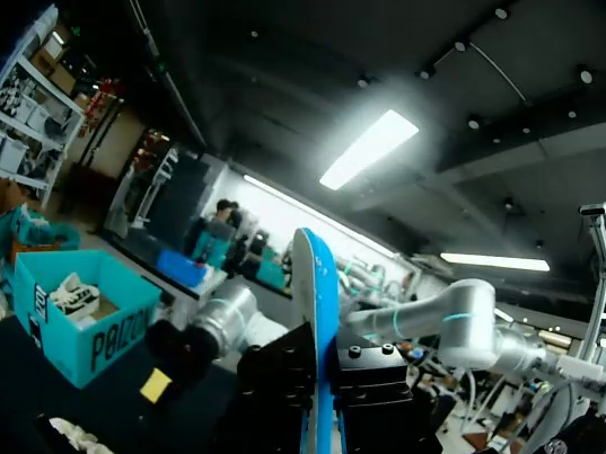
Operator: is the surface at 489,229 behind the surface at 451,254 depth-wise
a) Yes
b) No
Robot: b
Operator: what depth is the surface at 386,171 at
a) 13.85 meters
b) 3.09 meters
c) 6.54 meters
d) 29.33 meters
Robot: b
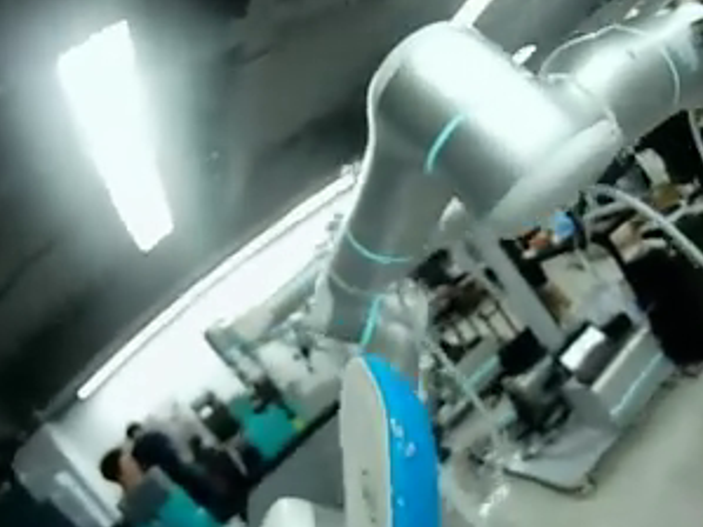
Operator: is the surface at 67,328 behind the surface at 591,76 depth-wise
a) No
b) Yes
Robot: b
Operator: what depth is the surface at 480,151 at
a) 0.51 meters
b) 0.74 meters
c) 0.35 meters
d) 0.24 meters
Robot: c
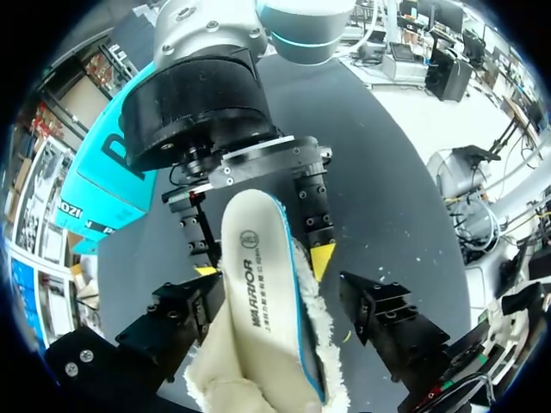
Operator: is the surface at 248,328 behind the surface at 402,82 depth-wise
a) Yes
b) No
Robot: b
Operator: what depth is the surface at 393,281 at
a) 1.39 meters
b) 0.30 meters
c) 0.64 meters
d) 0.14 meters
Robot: d
